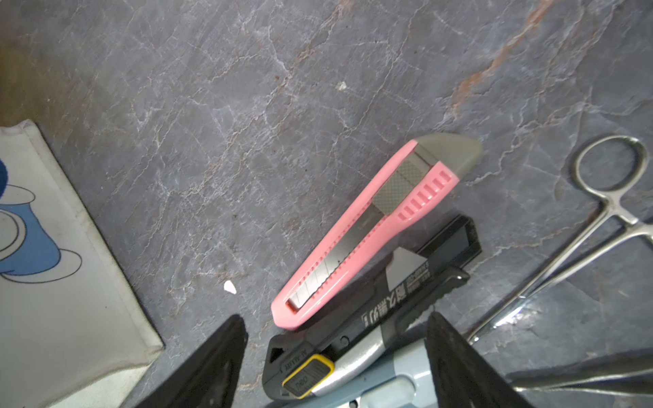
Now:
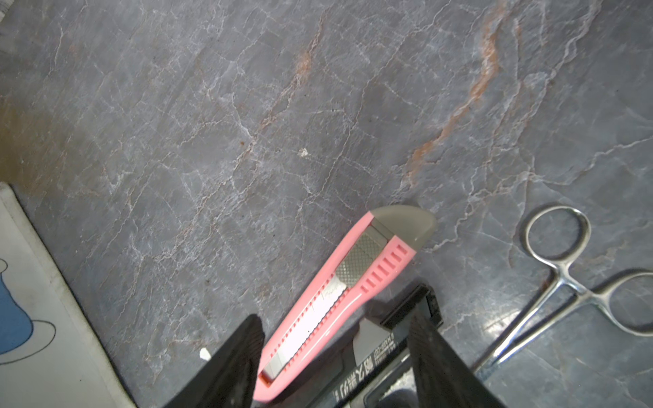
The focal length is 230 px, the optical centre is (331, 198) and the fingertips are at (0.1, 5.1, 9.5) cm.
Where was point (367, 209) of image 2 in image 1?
[407, 141]
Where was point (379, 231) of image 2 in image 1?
[422, 157]
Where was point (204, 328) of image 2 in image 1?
[229, 261]
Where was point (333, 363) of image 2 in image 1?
[364, 289]
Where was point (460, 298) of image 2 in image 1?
[499, 231]
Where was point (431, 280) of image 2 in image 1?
[469, 213]
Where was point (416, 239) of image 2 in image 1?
[459, 168]
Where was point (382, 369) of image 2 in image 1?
[414, 295]
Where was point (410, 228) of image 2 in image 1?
[454, 156]
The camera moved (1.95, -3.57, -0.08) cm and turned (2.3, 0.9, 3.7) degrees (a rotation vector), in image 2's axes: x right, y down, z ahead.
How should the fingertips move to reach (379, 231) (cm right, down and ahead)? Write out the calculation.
In image 1: (422, 157)
Lens distortion: small
Corrected for the turn = (422, 157) rotated by (-2.3, -0.9, -3.7) degrees = (415, 161)
Shift in y = 161 - 231 = -70 px
Pixels from centre = 161 - 198 = -37 px
Depth = (focal length × move down - pixels from centre × move ahead) / shift = (230 × (-3.57) - (-37) × (-0.08)) / (-70) = (-821.1 - 2.96) / (-70) = -824.06 / (-70) = 11.8 cm
Right of the camera = (x - centre x) × depth / focal length = (379 - 331) × 11.8 / 230 = 2.5 cm
Down from the camera = (y - centre y) × depth / focal length = (231 - 198) × 11.8 / 230 = 1.7 cm
From the fingertips = (right, down, depth) - fingertips = (2.5, 1.7, 11.8) - (0.1, 5.1, 9.5) = (2.4, -3.4, 2.3) cm
Between the fingers? no
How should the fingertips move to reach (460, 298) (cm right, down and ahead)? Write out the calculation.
In image 1: (499, 231)
Lens distortion: small
Corrected for the turn = (499, 231) rotated by (-2.3, -0.9, -3.7) degrees = (496, 229)
Shift in y = 229 - 298 = -69 px
Pixels from centre = 229 - 198 = 31 px
Depth = (focal length × move down - pixels from centre × move ahead) / shift = (230 × (-3.57) - 31 × (-0.08)) / (-69) = (-821.1 - (-2.48)) / (-69) = -818.62 / (-69) = 11.9 cm
Right of the camera ≈ 6.7 cm
Down from the camera ≈ 4.8 cm
From the fingertips = (right, down, depth) - fingertips = (6.7, 4.8, 11.9) - (0.1, 5.1, 9.5) = (6.6, -0.3, 2.4) cm
Between the fingers? no
